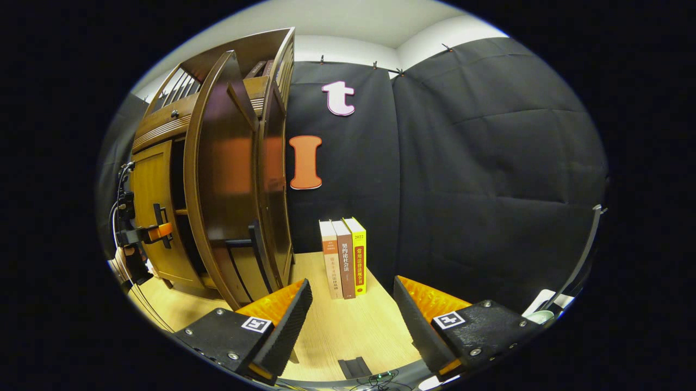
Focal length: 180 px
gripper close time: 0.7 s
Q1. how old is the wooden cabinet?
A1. Can't tell the cabinet's age from a photo.

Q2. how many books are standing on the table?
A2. three

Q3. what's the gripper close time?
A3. The gripper close time is 0.7 s.

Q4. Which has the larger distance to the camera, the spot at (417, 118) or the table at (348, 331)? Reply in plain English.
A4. The spot at (417, 118), I'd say.

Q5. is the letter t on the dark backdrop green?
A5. no, it's pale pink

